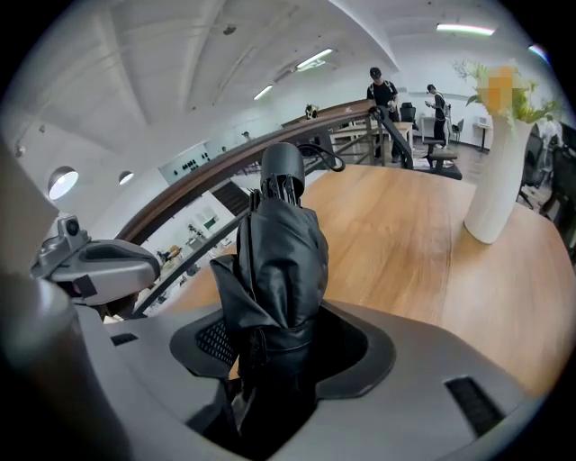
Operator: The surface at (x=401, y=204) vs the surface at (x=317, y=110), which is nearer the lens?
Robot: The surface at (x=401, y=204).
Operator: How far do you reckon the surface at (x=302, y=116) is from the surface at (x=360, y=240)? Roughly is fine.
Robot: ~6.1 metres.
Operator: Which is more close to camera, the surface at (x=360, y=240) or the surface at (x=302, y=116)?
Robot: The surface at (x=360, y=240).
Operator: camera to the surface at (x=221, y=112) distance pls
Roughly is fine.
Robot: ~4.0 metres.
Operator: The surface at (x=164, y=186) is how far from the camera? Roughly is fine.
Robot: ~3.9 metres.
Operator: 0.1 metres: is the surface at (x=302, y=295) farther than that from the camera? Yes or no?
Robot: No.
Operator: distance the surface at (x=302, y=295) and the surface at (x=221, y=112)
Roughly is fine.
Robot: ~6.5 metres.
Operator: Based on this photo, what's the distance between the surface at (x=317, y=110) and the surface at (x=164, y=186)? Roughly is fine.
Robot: ~6.2 metres.
